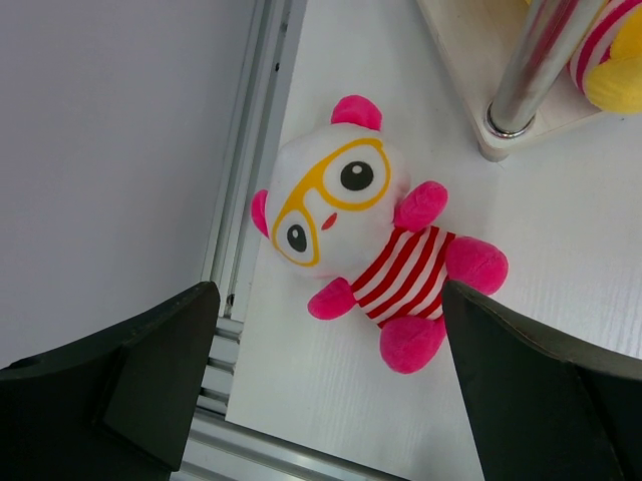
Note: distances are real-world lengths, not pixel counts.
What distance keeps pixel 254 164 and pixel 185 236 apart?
0.10 meters

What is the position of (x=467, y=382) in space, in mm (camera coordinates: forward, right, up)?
(122, 44, -44)

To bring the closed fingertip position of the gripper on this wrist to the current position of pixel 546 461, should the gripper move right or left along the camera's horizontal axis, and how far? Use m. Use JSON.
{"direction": "right", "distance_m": 0.043}

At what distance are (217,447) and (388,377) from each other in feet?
0.56

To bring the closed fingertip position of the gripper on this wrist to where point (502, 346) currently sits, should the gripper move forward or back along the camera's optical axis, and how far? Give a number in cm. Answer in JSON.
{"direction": "back", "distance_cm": 5.2}

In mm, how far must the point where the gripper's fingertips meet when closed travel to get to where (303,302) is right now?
196

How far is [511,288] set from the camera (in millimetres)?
298

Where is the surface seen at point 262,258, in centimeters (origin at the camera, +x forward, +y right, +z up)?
(35.6, -5.8, -1.5)

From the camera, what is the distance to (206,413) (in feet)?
1.19

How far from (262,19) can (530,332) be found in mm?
422

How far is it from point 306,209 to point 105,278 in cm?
17.1

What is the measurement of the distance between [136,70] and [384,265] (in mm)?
233

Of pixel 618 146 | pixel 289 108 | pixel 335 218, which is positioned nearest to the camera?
pixel 335 218

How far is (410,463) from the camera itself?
0.31 meters

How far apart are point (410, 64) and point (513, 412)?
1.018ft

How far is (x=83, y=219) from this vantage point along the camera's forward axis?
272 millimetres

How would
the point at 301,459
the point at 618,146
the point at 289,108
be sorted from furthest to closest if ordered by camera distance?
1. the point at 289,108
2. the point at 301,459
3. the point at 618,146

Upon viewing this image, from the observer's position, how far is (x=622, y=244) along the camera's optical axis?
28.1 cm

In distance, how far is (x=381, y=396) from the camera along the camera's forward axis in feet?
1.04

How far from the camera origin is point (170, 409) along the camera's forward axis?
0.349ft

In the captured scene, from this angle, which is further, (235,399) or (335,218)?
(235,399)

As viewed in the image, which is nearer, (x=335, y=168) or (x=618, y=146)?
(x=335, y=168)

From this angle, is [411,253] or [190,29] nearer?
[411,253]

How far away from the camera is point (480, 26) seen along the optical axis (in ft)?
0.84

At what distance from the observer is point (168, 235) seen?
0.36m

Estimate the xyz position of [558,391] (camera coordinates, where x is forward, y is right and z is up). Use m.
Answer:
(0.073, 0.044, -0.028)

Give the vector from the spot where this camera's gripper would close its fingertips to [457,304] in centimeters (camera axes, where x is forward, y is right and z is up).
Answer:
(-1.8, 4.3, -0.2)
